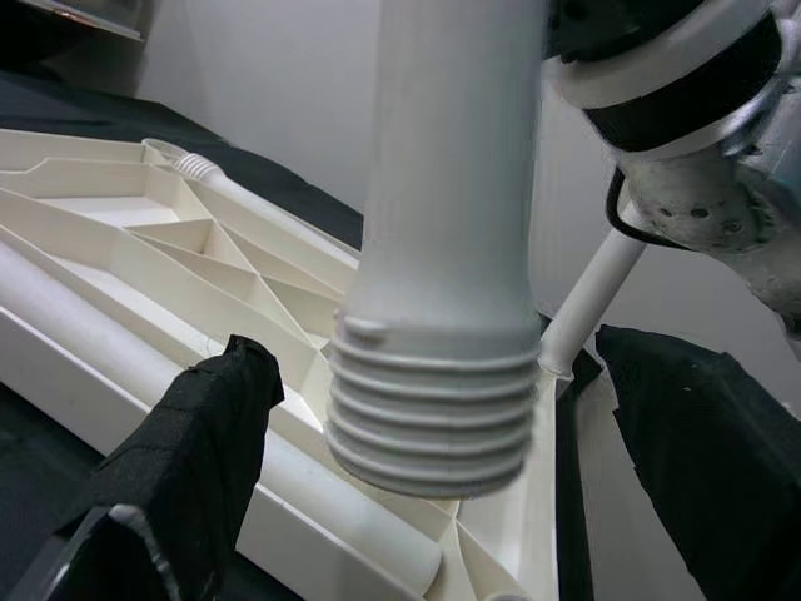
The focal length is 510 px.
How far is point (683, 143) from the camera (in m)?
0.173
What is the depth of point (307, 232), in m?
0.497
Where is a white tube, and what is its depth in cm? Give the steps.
Pixel: (616, 257)
Edges: (570, 292), (603, 311)
Span in pixels = √((603 - 570)² + (311 - 292)²) = 38 px
Real span ≈ 4.1 cm
Depth = focal length × real span / span in pixels = 510 × 4.1 / 38 = 55.0 cm
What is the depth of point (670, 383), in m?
0.082
